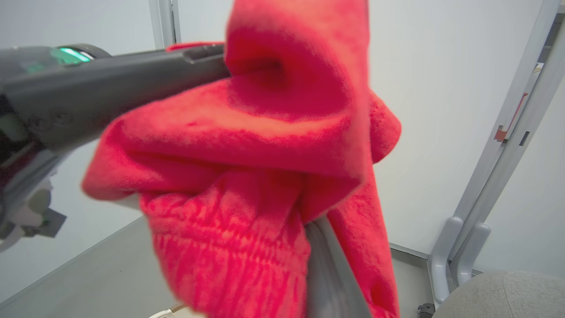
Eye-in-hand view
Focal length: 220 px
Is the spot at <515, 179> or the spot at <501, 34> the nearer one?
The spot at <501, 34>.
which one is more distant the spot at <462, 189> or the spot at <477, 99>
The spot at <462, 189>.
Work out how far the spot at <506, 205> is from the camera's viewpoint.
Approximately 52.9 cm.
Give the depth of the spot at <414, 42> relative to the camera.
Approximately 49.5 cm.
